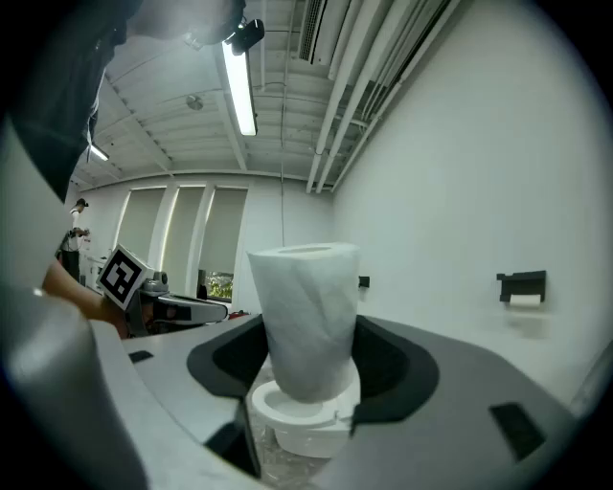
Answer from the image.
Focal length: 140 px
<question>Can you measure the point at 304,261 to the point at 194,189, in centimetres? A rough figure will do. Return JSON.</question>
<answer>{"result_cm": 338}</answer>
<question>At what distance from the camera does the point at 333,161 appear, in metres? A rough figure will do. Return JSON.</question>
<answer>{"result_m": 2.08}</answer>
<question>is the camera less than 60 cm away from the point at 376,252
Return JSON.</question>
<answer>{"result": false}</answer>
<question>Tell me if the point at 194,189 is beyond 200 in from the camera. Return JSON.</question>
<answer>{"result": false}</answer>
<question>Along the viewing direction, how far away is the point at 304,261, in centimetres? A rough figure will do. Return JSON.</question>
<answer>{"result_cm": 7}</answer>
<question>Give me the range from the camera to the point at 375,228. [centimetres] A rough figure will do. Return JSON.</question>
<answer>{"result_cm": 119}</answer>
